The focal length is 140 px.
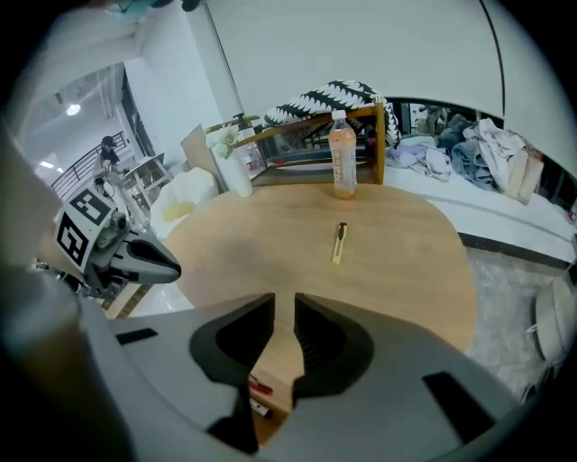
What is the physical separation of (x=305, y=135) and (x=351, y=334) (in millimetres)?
836

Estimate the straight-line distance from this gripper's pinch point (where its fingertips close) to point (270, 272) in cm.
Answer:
14.5

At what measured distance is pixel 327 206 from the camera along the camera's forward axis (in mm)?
362

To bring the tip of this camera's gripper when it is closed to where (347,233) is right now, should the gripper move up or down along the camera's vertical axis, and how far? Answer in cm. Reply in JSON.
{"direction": "up", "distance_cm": 4.2}

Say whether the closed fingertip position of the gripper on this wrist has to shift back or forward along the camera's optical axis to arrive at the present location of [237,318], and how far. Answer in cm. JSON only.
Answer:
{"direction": "back", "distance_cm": 4.3}

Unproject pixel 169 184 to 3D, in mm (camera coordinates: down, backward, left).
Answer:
(-524, -1298, 1401)

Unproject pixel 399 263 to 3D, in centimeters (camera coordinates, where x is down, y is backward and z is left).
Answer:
(5.9, -18.4, -18.7)

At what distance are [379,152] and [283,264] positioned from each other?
425 mm

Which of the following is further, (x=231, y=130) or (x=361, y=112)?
(x=231, y=130)

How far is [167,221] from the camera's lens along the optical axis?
1.124 m

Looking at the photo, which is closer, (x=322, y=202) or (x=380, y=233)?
(x=380, y=233)

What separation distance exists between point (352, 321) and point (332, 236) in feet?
0.734

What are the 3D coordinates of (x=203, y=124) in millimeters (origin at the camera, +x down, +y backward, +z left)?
(-926, -934, 749)

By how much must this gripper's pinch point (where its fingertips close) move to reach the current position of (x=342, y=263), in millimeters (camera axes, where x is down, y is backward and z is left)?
(7, -115, -102)

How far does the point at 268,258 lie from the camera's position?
275mm

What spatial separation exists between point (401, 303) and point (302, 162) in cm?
82.7

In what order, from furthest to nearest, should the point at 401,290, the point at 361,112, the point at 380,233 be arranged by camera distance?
the point at 361,112
the point at 380,233
the point at 401,290

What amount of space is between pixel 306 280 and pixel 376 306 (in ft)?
0.372

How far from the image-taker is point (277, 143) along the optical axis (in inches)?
51.72

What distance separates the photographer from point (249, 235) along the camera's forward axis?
0.353m

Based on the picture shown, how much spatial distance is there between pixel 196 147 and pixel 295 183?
1.355 metres

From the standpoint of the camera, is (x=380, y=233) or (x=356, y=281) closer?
(x=356, y=281)

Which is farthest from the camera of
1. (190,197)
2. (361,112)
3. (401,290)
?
(190,197)

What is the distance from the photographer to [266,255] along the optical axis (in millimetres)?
282

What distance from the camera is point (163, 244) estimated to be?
477 mm

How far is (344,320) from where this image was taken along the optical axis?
0.202 feet

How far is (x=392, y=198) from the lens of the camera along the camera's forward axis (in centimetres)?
31.0
